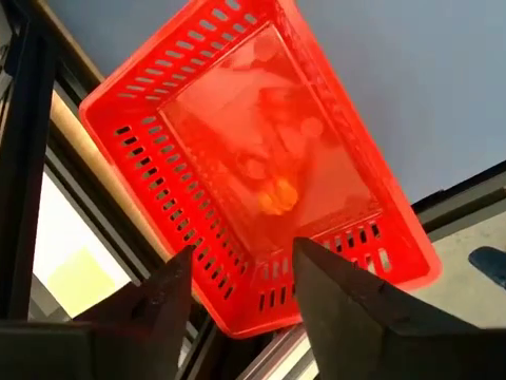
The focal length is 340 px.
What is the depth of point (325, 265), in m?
0.082
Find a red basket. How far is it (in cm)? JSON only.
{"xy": [221, 121], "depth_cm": 20.6}
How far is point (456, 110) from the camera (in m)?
0.168
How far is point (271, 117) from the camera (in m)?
0.194
